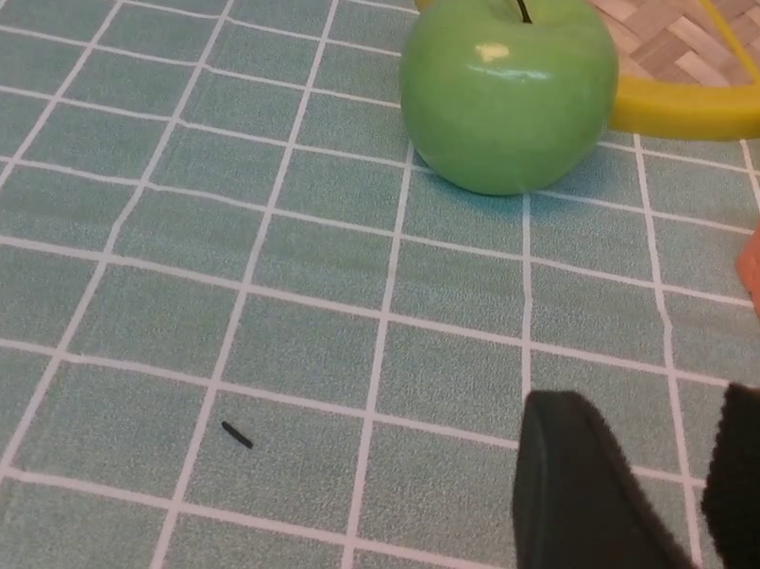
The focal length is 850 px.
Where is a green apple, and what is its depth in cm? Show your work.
Position in the image: (507, 58)
Opposite edges: (400, 85), (616, 85)
Apparent size = 616 − 400 = 216 px
Real size ≈ 7.8 cm
Distance = focal length × real size ÷ apparent size = 850 × 7.8 ÷ 216 = 30.7 cm
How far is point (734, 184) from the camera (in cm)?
36.5
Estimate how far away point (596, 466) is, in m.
0.09
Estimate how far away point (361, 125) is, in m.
0.36
